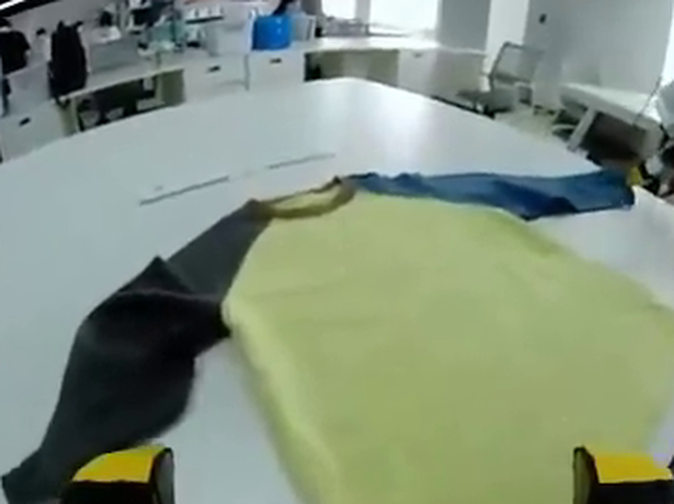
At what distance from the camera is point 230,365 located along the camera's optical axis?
0.261 meters

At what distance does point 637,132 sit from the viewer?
202.5 centimetres

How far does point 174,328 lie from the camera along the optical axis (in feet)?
0.917

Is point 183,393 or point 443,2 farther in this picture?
point 443,2

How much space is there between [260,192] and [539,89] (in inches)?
128.32

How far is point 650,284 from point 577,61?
269.3cm

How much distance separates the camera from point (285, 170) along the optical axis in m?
0.548

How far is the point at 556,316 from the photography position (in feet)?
0.957

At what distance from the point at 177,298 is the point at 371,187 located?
0.918 ft

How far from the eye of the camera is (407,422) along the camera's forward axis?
21.9cm

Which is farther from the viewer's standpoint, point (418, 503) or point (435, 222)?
point (435, 222)

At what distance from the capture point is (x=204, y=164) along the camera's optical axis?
57.9 cm

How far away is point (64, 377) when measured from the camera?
9.50 inches

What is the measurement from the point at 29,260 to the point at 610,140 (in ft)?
9.362

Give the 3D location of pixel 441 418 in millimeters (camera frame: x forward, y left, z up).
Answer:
(220, -62, -100)

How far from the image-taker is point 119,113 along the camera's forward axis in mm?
2882

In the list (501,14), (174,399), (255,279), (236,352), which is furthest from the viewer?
(501,14)

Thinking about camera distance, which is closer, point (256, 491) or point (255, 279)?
point (256, 491)

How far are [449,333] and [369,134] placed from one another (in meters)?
0.496

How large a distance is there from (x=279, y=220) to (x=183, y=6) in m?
6.198

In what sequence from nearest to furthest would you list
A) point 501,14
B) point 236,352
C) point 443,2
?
point 236,352 → point 501,14 → point 443,2

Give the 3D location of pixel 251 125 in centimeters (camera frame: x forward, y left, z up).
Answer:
(74.8, 17.0, 25.1)

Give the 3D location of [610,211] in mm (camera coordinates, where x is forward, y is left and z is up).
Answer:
(469, -386, 65)
